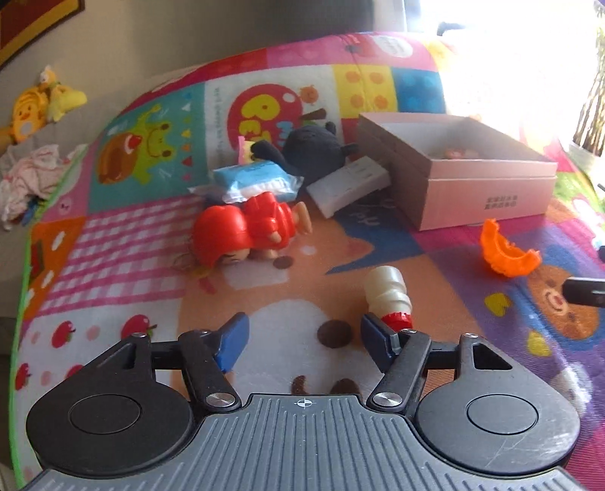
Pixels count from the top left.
<question>What's the depth of pixel x=541, y=218 in this frame? Round it. Tell me briefly.</question>
<answer>About 24 cm.</answer>
<question>Pick the nearer of pixel x=309, y=97 and pixel x=267, y=270. Answer in a sentence.</question>
<answer>It's pixel x=267, y=270.</answer>
<question>Please estimate how far pixel x=309, y=97 lies from pixel x=267, y=270. Round it. Answer in a sentence.</question>
<answer>The distance is about 29 cm.</answer>
<question>whether pixel x=161, y=382 is farther from the viewer than pixel x=494, y=287
True or false?</question>
<answer>False</answer>
<question>Tell me the distance from the camera to pixel x=245, y=301. Round it. Answer in a sentence.</question>
<answer>It's roughly 20 cm from the lens.</answer>
<question>So how far away from us is pixel x=221, y=297 in this picture? Round it. Tell me briefly.</question>
<answer>Roughly 20 cm from the viewpoint.</answer>
